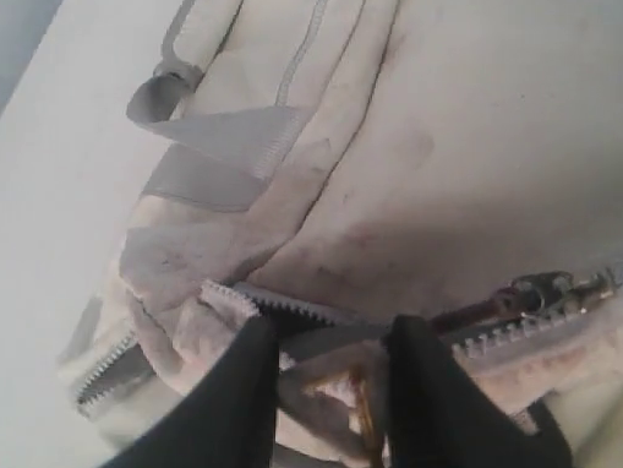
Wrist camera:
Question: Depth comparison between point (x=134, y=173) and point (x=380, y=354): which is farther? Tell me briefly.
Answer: Probably point (x=134, y=173).

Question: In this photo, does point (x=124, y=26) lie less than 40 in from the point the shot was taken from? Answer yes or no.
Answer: yes

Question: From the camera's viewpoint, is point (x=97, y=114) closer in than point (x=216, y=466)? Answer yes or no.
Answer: no

